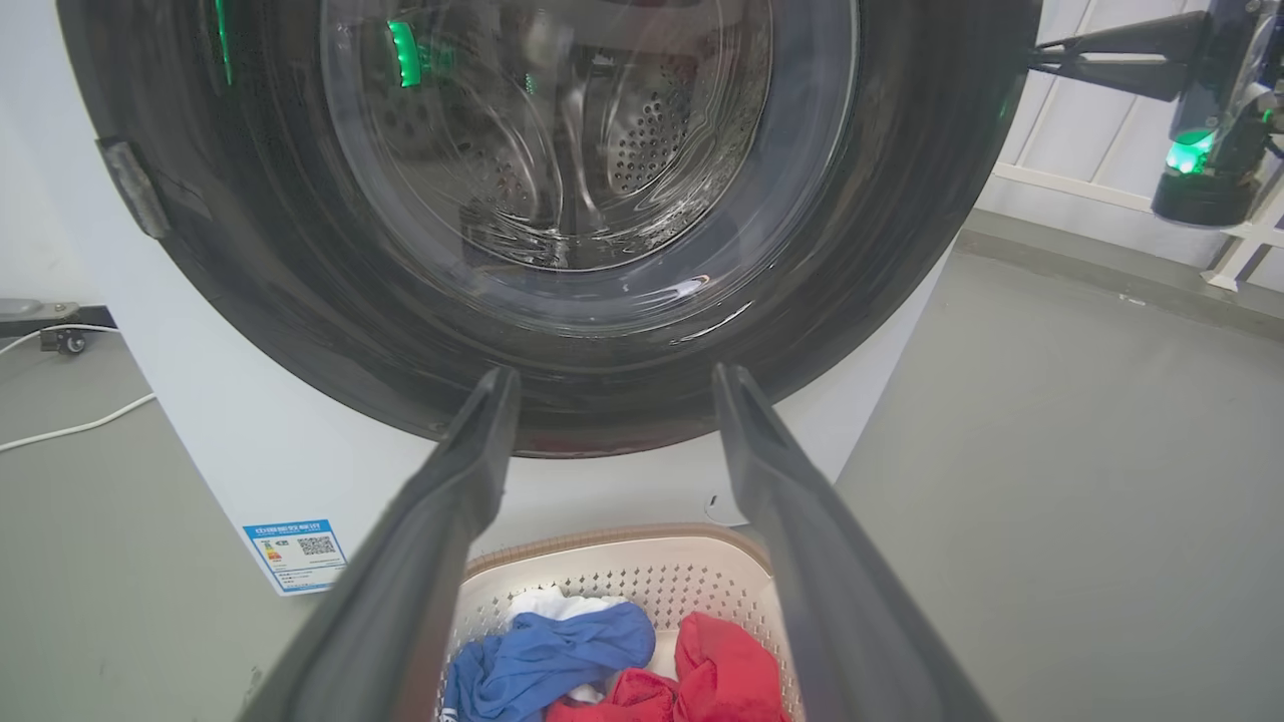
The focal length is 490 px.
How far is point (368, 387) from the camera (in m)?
0.316
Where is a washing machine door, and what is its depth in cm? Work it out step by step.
Pixel: (301, 302)
Opposite edges: (142, 229), (960, 229)
Apparent size = 960 − 142 = 818 px
Real size ≈ 47.7 cm
Distance = focal length × real size ÷ apparent size = 490 × 47.7 ÷ 818 = 28.6 cm
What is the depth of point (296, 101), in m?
0.247
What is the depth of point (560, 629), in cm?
40.3
